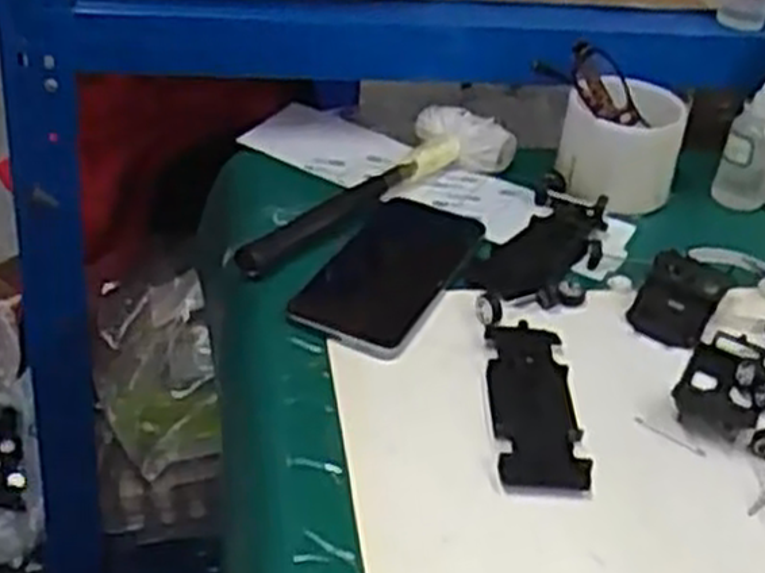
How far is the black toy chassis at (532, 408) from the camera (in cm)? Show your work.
Edges: (524, 322), (548, 493)
True size across the view ~ 9.6 cm
Size in the image = sqrt((548 - 524)**2 + (493 - 322)**2) = 173 px
Focal length ~ 1040 px
Depth = focal length * true size / size in the image = 1040 * 9.6 / 173 = 57.7 cm
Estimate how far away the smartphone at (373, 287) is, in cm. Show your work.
Edges: (436, 207), (333, 338)
True size across the view ~ 10.8 cm
Size in the image = sqrt((436 - 333)**2 + (338 - 207)**2) = 167 px
Depth = focal length * true size / size in the image = 1040 * 10.8 / 167 = 67.3 cm
